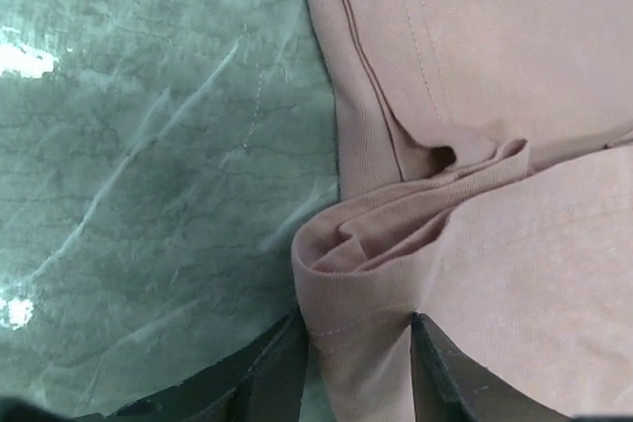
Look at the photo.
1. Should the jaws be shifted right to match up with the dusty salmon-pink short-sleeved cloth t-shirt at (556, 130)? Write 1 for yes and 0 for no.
1
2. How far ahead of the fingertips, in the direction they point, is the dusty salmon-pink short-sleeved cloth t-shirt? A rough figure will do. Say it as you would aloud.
eighty millimetres
